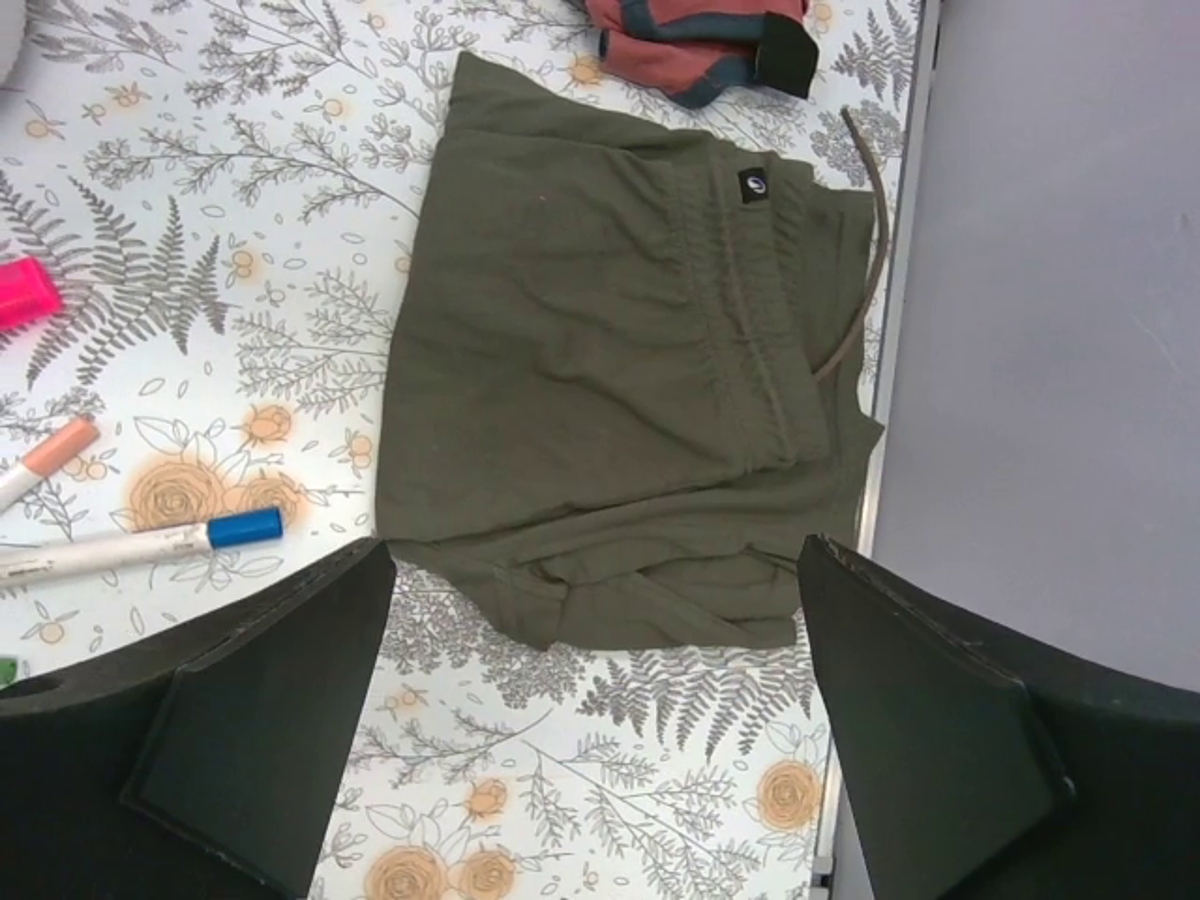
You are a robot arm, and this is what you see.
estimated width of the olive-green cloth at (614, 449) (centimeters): 27.8
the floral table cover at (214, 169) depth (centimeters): 36.4
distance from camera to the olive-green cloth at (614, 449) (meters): 0.389
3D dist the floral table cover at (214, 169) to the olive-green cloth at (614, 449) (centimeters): 24.5
